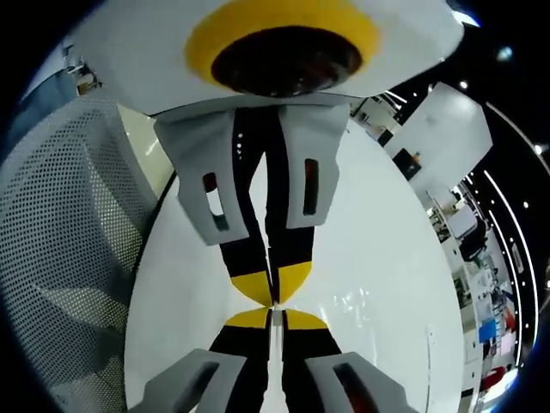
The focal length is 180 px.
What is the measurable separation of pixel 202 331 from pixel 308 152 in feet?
0.566

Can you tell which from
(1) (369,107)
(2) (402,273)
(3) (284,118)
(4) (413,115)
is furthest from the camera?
(1) (369,107)

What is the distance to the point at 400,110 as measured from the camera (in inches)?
84.99

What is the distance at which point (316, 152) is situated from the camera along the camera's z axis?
0.230 feet

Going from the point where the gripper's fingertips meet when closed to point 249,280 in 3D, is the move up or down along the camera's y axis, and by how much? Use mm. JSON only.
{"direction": "up", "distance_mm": 20}

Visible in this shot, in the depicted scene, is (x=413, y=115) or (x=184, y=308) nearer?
(x=184, y=308)

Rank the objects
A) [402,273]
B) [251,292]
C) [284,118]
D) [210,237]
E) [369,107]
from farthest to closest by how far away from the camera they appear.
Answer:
[369,107] > [402,273] > [251,292] > [210,237] > [284,118]

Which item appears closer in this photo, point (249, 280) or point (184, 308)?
point (249, 280)

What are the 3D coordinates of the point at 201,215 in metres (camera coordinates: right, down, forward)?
(-0.033, -0.001, 0.076)

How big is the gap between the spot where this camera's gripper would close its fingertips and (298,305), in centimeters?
8.8

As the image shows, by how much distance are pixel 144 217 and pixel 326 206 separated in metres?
0.218

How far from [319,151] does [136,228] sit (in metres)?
0.227

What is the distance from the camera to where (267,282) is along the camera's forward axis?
0.102 meters

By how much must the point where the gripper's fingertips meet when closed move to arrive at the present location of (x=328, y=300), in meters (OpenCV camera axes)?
(0.060, 0.057, 0.092)

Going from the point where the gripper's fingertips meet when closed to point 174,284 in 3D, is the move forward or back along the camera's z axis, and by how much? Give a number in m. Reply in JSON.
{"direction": "forward", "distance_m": 0.024}

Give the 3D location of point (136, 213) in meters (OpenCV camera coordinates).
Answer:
(-0.173, -0.005, 0.176)

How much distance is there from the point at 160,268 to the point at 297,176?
0.164 meters

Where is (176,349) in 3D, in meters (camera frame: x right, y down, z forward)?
(-0.091, 0.121, 0.115)

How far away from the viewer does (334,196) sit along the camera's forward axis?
377 mm

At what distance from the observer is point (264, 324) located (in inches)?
3.11

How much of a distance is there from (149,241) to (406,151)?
288.5 cm

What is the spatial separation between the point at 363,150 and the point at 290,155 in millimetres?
926

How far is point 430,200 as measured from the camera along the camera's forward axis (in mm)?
1829

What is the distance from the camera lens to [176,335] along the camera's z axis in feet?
0.403

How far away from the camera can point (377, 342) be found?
206 mm

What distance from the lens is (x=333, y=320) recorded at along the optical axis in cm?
20.4

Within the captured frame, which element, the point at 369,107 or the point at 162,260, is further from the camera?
the point at 369,107
